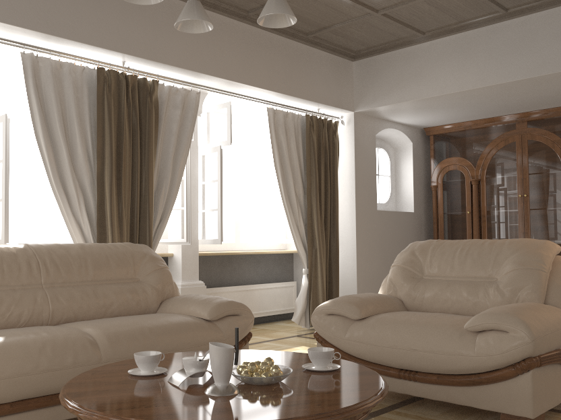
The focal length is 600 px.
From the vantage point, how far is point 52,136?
419 cm

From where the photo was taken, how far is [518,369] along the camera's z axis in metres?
2.75

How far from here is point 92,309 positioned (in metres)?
3.36

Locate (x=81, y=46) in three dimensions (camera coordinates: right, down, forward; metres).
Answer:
(-1.42, -1.17, 4.23)

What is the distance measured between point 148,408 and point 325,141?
4818 millimetres

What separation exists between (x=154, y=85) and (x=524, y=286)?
3064mm

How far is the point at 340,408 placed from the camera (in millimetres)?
1777

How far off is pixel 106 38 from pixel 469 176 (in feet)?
15.0

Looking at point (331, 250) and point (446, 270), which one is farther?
point (331, 250)

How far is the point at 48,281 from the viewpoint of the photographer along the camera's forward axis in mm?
3268

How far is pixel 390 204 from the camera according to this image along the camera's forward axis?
24.4 ft

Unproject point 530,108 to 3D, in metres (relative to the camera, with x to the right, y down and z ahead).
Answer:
(2.67, -1.09, 6.52)

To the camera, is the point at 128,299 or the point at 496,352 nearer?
the point at 496,352

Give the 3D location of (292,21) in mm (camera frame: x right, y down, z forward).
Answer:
(49, -795, 2534)

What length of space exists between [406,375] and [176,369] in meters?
1.36

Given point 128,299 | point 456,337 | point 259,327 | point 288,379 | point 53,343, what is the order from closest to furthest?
point 288,379, point 53,343, point 456,337, point 128,299, point 259,327

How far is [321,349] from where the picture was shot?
2.39 m

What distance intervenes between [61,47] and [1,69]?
61 centimetres

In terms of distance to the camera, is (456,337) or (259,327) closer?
(456,337)

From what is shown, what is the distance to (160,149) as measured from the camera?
4874 millimetres

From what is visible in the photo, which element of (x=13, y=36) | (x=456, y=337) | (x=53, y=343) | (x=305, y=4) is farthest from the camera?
(x=305, y=4)

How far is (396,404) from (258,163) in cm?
402

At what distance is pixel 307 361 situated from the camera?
8.12ft
